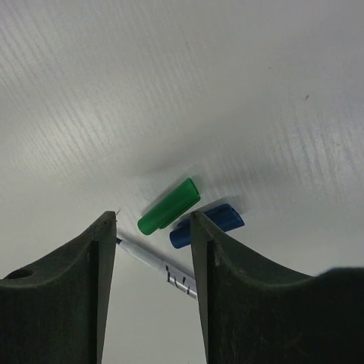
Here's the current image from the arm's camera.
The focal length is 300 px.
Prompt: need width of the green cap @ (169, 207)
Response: 0.5 inches

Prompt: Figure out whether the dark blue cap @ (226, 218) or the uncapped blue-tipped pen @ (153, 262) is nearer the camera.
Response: the dark blue cap

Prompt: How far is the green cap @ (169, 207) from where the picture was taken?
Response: 6.5 inches

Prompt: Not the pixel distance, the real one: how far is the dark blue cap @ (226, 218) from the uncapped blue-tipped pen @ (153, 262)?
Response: 2.3 inches

